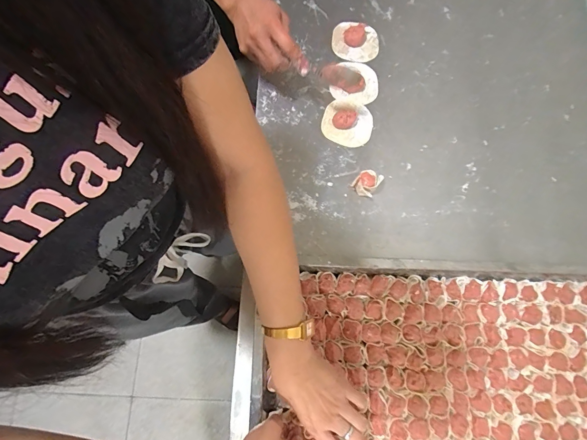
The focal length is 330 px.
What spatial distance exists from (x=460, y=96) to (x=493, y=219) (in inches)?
8.95

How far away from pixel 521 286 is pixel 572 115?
326mm

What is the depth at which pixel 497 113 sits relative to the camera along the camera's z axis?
1.867 feet

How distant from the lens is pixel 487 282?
468 millimetres

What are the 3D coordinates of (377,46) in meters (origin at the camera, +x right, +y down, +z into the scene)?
(0.151, -0.311, 0.593)

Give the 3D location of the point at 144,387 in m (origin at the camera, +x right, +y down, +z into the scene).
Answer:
(-0.517, 0.584, 1.154)

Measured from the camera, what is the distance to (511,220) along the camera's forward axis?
52.0cm

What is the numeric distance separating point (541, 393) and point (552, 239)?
221 mm

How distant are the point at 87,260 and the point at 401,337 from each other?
1.279 ft

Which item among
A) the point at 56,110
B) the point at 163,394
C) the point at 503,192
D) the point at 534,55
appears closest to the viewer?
the point at 56,110

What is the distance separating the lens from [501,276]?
47.3 cm

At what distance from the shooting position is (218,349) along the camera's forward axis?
1.226 meters

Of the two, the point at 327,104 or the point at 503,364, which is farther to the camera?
the point at 327,104

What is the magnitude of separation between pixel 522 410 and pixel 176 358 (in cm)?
109.6

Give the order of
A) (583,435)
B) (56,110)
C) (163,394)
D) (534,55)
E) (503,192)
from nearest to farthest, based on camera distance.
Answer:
1. (56,110)
2. (583,435)
3. (503,192)
4. (534,55)
5. (163,394)

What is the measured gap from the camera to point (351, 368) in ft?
1.439

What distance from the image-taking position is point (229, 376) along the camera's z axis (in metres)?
1.194

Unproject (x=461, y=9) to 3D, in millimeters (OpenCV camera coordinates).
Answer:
(329, -413, 650)

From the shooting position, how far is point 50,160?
16.7cm

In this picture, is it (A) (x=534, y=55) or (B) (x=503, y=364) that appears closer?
(B) (x=503, y=364)

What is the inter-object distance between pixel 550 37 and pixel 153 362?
1423 millimetres

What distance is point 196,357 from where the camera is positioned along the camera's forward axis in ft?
3.994

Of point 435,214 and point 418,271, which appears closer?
point 418,271
